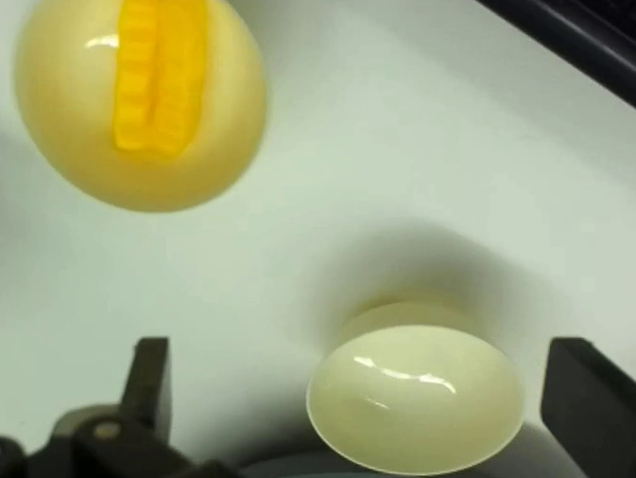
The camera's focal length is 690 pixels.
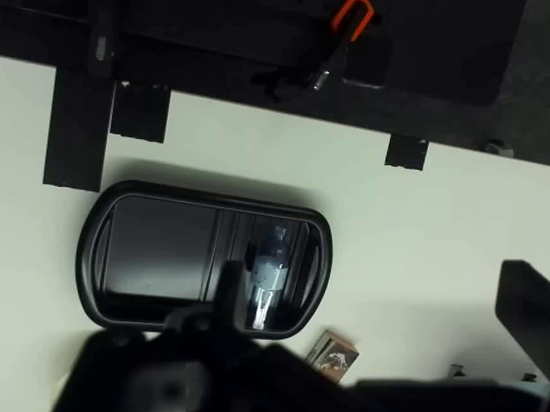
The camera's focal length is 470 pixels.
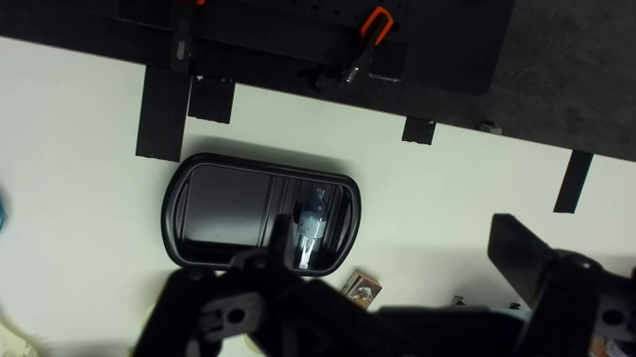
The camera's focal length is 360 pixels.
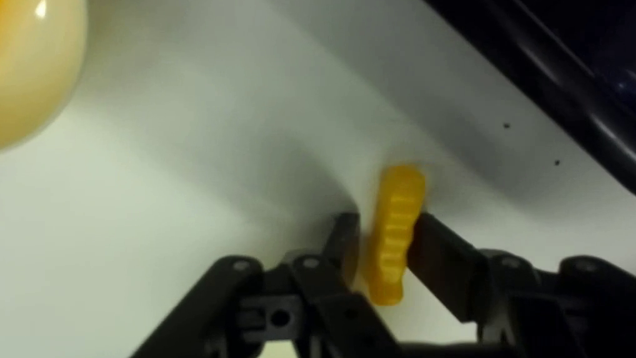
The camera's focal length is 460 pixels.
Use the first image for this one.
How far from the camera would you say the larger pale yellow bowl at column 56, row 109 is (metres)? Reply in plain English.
The larger pale yellow bowl at column 56, row 109 lies at roughly 0.227 meters from the camera.
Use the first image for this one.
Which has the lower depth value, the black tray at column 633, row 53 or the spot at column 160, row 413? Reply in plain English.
Looking at the black tray at column 633, row 53 and the spot at column 160, row 413, the camera sits closer to the spot at column 160, row 413.
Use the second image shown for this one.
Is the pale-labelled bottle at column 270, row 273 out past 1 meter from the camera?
no
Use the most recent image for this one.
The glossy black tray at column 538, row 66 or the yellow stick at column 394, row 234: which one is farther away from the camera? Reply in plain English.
Ranking the glossy black tray at column 538, row 66 and the yellow stick at column 394, row 234 by depth, the farther comes out as the yellow stick.
